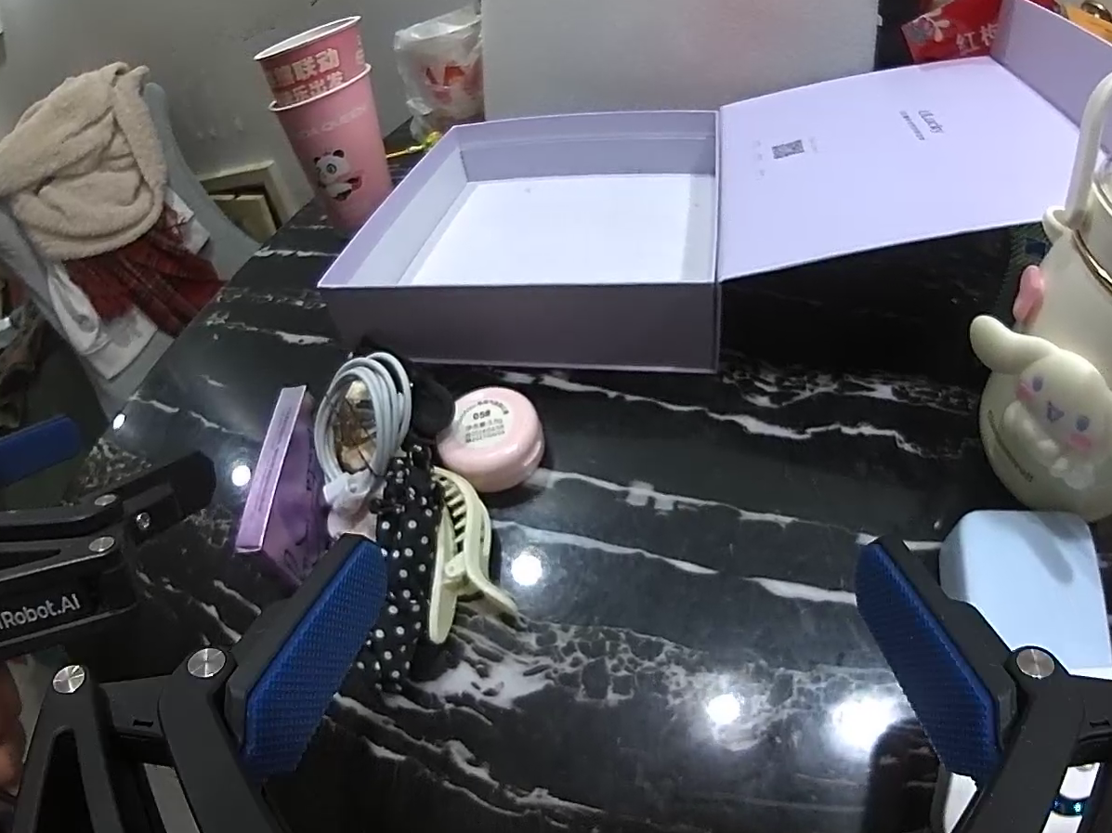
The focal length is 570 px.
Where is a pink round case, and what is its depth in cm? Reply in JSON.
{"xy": [494, 436], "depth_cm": 24.7}
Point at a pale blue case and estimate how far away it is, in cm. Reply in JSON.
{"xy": [1032, 590], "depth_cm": 15.9}
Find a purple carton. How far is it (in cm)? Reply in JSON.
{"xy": [280, 479], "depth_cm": 20.6}
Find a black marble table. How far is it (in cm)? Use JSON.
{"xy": [726, 527], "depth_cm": 23.0}
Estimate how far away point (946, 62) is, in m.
0.323
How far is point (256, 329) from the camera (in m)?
0.363
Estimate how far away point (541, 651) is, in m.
0.199
